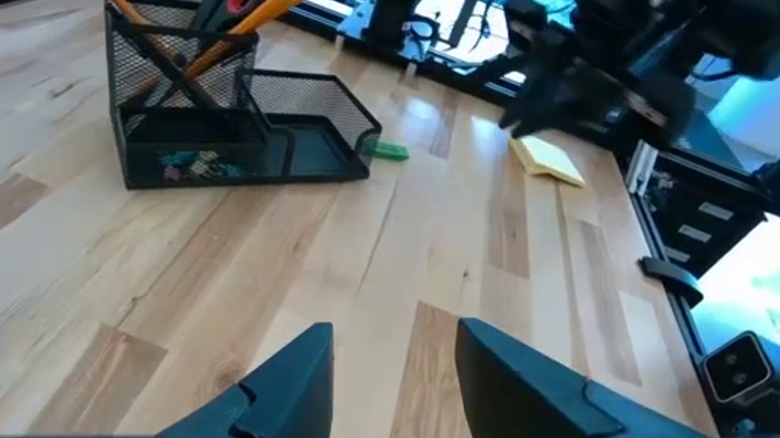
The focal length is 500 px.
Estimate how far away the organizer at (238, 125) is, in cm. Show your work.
Actual size ≈ 21.1 cm
Opposite edges: (110, 92), (340, 83)
Apparent size = √((340 − 110)² + (92 − 83)²) = 230 px
Depth = focal length × actual size ÷ apparent size = 500 × 21.1 ÷ 230 = 45.9 cm
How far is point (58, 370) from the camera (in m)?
0.249
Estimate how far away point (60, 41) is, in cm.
48.4
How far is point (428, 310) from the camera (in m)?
0.357
